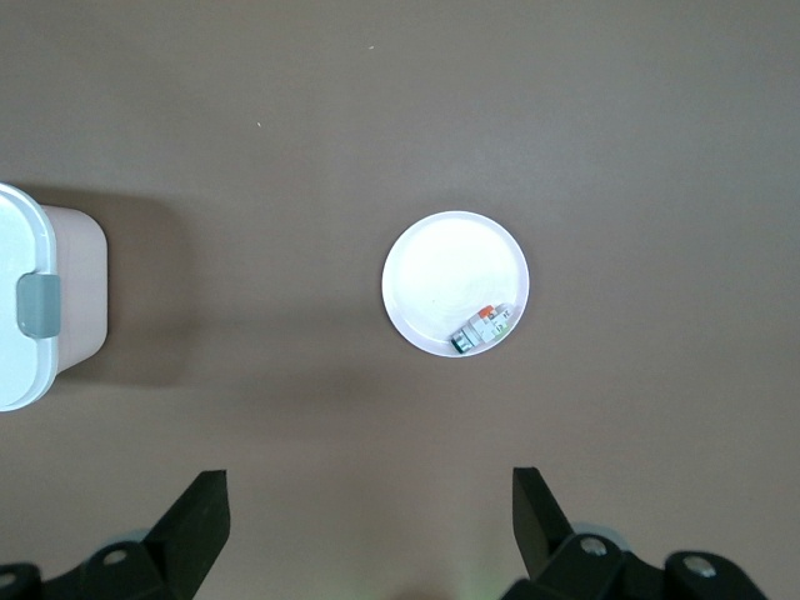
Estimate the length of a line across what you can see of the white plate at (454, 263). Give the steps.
Physical size ~ 18.4 cm
Edges: (383, 284), (529, 284)
Apparent size = 529 - 383 = 146 px
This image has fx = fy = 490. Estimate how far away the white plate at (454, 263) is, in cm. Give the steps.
Depth = focal length * physical size / apparent size = 490 * 18.4 / 146 = 61.8 cm
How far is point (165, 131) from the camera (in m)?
0.611
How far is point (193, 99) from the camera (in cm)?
60.4
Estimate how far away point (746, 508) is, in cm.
65.5
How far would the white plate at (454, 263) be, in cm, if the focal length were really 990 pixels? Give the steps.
Depth = focal length * physical size / apparent size = 990 * 18.4 / 146 = 124.8 cm
